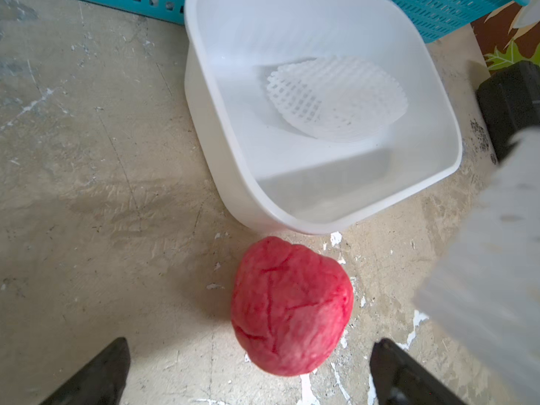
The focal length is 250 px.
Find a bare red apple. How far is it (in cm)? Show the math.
Position in the image: (290, 307)
Edge pixels: (234, 287), (343, 333)
Size in pixels = sqrt((343 - 234)^2 + (333 - 287)^2) = 118 px
True size: about 6.1 cm
Depth = focal length * true size / size in pixels = 250 * 6.1 / 118 = 12.9 cm
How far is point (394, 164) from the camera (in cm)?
27.6
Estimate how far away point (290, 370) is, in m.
0.122
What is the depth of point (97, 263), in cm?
14.2
